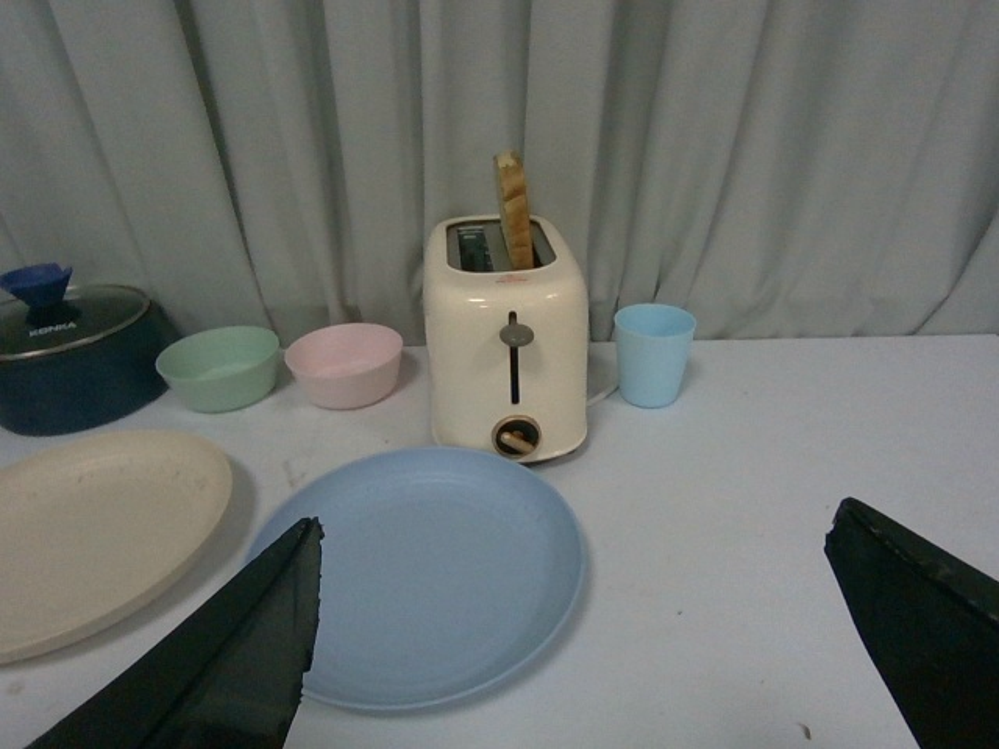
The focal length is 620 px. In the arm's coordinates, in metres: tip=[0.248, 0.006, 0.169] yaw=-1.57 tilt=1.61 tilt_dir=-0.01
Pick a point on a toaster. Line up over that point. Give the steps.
Toaster: at (508, 351)
Spot straight below the gripper: below the picture
Gap right in the picture ≈ -0.006 m
Gap up in the picture ≈ 0.347 m
Picture right, in the arm's axes = (cos(yaw), sin(yaw)) = (cos(-1.57), sin(-1.57)) = (0.001, -1.000)
Picture up, in the arm's axes = (-sin(yaw), cos(yaw)) = (1.000, 0.001)
Move = gap right * picture right + gap up * picture up = -0.006 * (0.001, -1.000) + 0.347 * (1.000, 0.001) = (0.347, 0.006) m
Target = tip + move = (0.248, 0.006) + (0.347, 0.006) = (0.595, 0.012) m
Distance to move = sqrt(0.347^2 + 0.006^2) = 0.347 m
Already lined up (within 0.02 m)? 0.347 >= 0.02, so no
